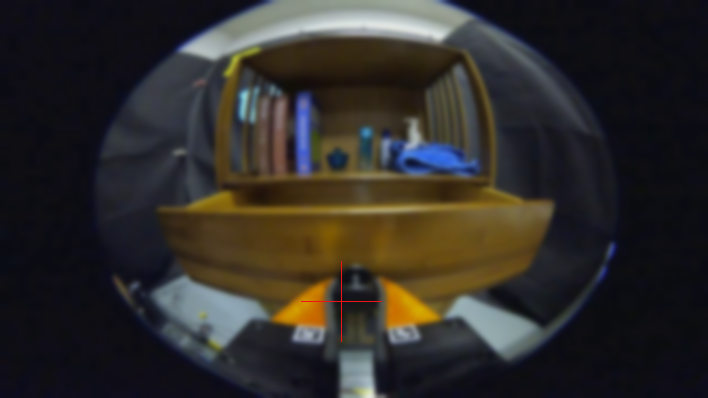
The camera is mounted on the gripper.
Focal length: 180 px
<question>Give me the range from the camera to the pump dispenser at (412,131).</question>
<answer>49.3 centimeters</answer>
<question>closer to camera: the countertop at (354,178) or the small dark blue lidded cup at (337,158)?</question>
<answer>the countertop</answer>
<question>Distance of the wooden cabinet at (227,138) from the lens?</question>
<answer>27.6 centimeters</answer>
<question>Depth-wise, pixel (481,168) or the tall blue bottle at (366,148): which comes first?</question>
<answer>pixel (481,168)</answer>
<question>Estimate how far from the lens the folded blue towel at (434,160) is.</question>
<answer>31.4 centimeters</answer>
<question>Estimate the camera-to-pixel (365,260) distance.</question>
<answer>14.5 centimeters</answer>
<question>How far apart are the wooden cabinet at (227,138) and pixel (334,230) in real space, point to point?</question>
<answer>34.0 centimeters</answer>
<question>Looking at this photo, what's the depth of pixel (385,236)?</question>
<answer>14.0 centimeters</answer>
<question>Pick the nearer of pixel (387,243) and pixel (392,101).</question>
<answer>pixel (387,243)</answer>
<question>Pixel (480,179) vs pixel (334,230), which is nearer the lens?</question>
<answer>pixel (334,230)</answer>
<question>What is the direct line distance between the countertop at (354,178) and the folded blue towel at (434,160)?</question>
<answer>16.2 centimeters</answer>
